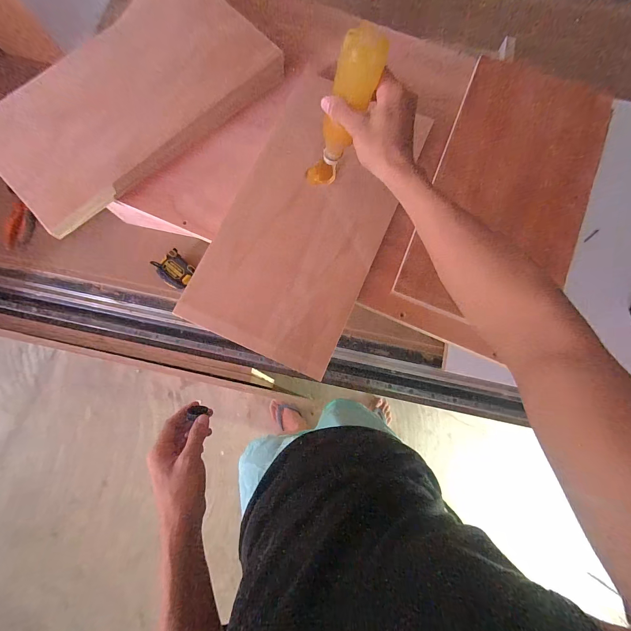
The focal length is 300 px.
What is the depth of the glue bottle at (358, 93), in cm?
39.3
